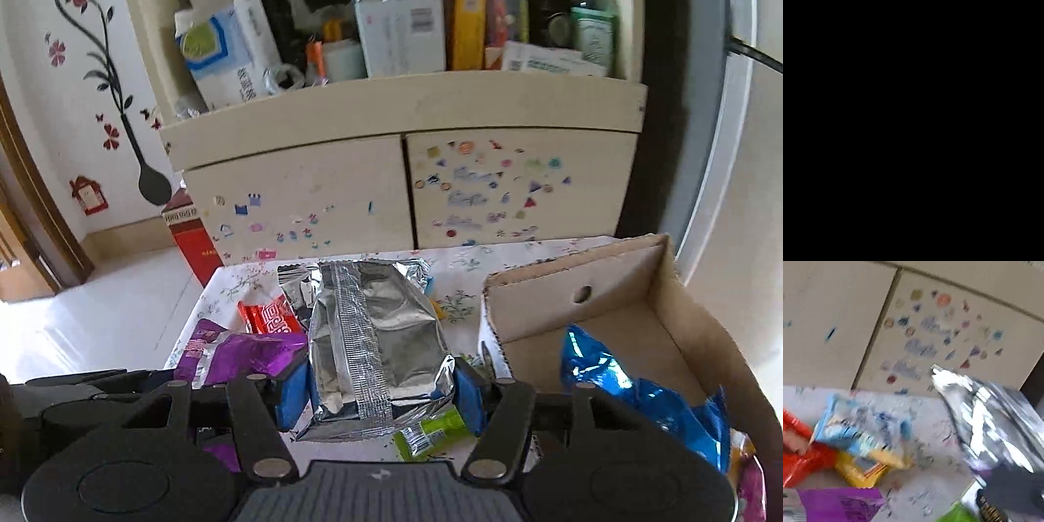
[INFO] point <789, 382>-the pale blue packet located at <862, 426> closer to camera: pale blue packet located at <862, 426>
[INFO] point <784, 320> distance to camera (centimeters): 32
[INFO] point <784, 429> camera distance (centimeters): 27
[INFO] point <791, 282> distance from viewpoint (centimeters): 30
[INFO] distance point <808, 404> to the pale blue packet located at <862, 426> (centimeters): 9
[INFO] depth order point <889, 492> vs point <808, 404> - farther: point <808, 404>
